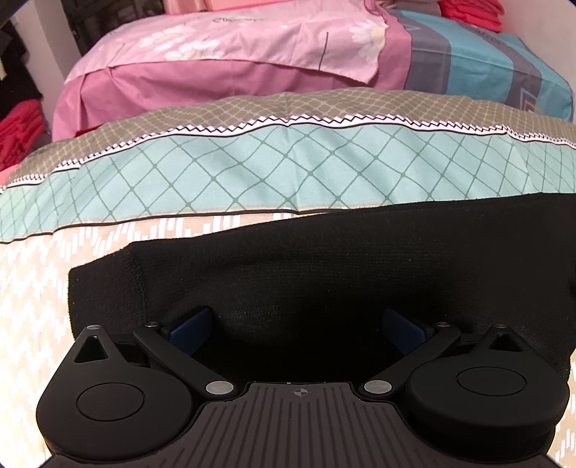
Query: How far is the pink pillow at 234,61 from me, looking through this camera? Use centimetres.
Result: 52.0 centimetres
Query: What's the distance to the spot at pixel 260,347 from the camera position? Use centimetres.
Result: 13.8 centimetres
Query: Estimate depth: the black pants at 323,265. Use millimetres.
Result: 149 millimetres
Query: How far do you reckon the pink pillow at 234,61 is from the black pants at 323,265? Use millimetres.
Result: 605 millimetres
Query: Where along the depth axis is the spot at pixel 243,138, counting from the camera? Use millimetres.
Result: 210 millimetres
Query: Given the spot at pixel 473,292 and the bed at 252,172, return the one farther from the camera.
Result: the bed at 252,172
